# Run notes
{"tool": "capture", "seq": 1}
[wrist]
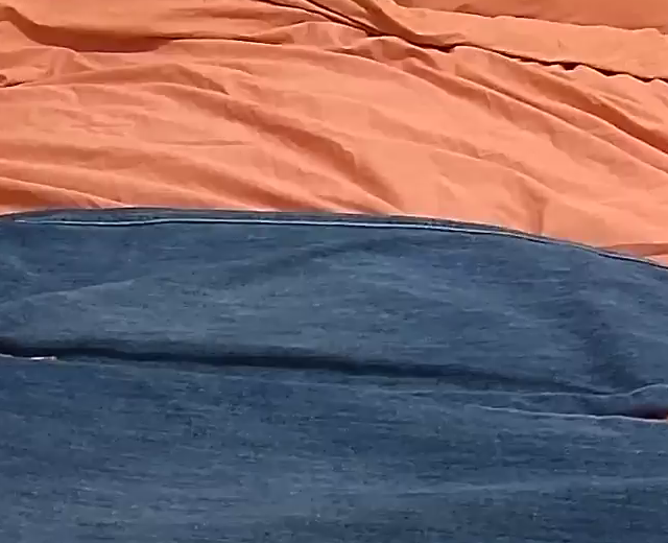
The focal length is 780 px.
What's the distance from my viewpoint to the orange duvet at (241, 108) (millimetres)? 792
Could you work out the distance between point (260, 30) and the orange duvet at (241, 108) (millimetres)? 294
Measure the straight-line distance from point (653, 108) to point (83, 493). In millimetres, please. 807
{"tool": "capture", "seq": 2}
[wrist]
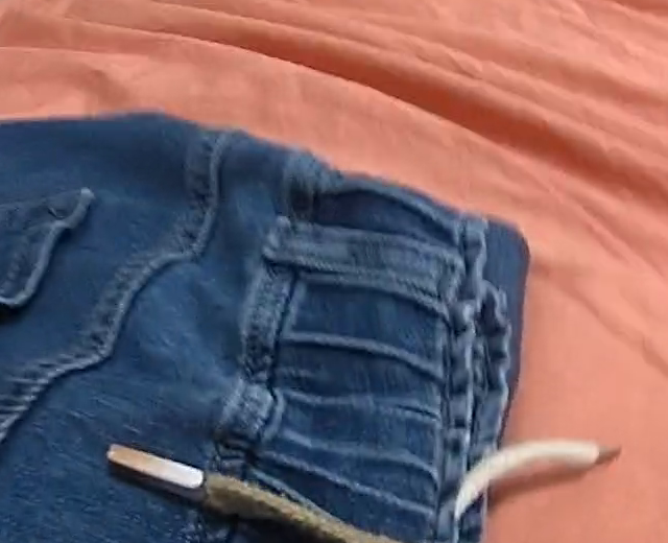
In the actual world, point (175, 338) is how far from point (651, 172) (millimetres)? 212
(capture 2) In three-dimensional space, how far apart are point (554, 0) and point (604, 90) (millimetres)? 222
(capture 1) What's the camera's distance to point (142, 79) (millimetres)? 923
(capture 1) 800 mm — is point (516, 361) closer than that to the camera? Yep.
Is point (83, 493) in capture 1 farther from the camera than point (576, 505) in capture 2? Yep.
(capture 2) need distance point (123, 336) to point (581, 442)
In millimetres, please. 120
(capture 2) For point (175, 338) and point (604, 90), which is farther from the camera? point (604, 90)
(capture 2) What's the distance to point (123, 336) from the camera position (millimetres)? 190
